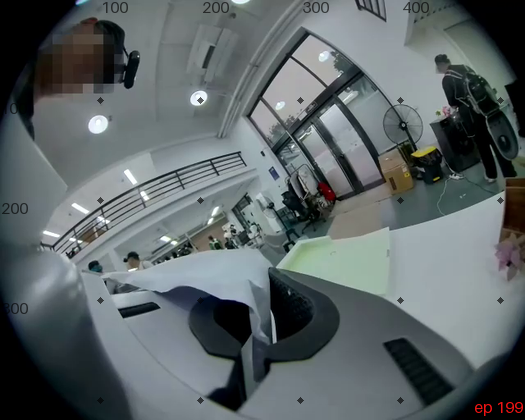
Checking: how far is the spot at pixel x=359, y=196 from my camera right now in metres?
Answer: 2.73
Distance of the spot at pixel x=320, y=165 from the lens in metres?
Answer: 3.31
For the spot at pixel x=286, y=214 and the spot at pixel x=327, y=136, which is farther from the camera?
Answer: spot at pixel x=286, y=214
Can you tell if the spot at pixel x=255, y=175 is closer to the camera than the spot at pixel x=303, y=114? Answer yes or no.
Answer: No.
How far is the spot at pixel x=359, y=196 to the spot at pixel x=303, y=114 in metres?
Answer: 2.67
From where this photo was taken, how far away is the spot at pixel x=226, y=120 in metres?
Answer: 3.98
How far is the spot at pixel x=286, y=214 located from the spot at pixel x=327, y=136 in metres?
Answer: 2.89
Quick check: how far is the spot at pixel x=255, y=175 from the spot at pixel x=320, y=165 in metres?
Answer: 2.47
